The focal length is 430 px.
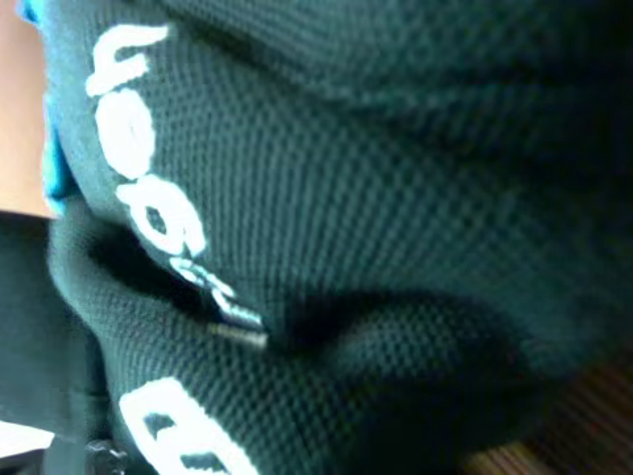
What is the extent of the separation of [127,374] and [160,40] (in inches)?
2.07

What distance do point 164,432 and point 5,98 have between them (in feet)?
2.438

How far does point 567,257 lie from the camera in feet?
0.171

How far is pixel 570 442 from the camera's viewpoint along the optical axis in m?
0.077

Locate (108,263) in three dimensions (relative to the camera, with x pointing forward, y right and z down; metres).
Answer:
(0.076, -0.038, 0.005)

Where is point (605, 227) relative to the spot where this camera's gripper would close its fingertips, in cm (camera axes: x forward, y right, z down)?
(-4.2, 4.0, -3.6)

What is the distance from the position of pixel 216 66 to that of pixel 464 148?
0.033m

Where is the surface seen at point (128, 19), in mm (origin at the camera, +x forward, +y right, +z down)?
(60, -27, -32)

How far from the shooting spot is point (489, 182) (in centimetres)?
5.0

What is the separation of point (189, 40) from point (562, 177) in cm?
5.0

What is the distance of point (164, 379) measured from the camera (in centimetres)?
6.5

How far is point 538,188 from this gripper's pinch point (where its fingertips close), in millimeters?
67

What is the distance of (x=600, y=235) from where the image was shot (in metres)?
0.053

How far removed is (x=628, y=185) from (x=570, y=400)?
0.134 feet

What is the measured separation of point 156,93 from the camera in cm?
5.9

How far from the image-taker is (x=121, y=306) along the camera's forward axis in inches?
2.79

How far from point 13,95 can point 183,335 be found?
74.0cm

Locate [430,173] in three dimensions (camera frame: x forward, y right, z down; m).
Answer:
(0.050, 0.013, -0.007)

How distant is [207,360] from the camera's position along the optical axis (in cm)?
6.3

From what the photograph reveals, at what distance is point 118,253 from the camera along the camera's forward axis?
0.077m
